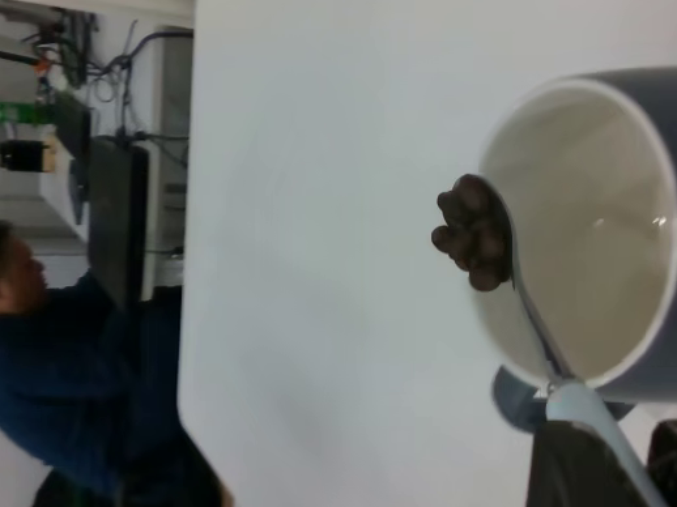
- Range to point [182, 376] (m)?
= 0.795
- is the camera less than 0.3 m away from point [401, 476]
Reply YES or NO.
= NO
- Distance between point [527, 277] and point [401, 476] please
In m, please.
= 0.234
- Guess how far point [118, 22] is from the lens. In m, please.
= 1.357
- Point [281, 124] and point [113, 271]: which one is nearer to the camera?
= point [281, 124]
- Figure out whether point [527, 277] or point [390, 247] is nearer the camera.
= point [527, 277]
